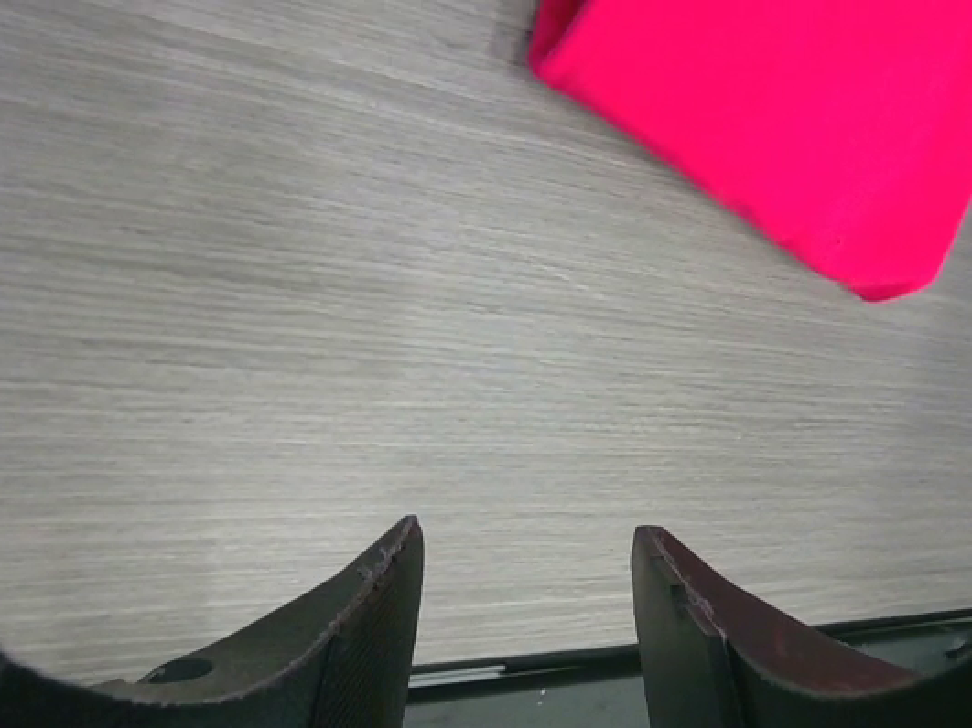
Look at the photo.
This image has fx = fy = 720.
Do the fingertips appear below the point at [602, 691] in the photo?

No.

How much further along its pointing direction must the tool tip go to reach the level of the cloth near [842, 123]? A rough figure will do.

About 8 in along the axis.

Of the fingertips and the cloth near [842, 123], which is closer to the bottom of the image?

The fingertips are nearer the bottom of the image than the cloth near [842, 123].

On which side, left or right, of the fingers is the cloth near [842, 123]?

Going by the photo, right.

